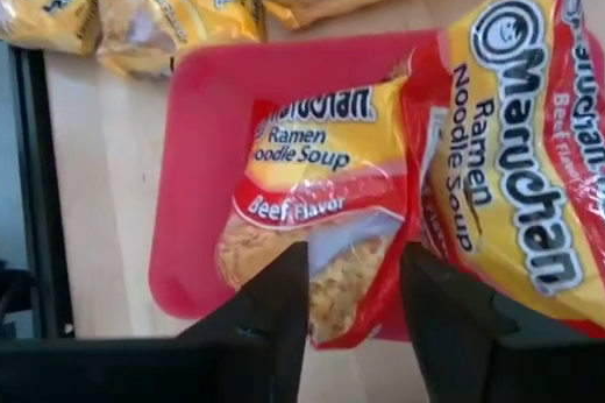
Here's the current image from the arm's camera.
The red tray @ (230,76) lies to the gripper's left.
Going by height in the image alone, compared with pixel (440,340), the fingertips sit higher.
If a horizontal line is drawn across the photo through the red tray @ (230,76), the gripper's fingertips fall below it.
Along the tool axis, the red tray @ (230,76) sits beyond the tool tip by 4.1 inches.
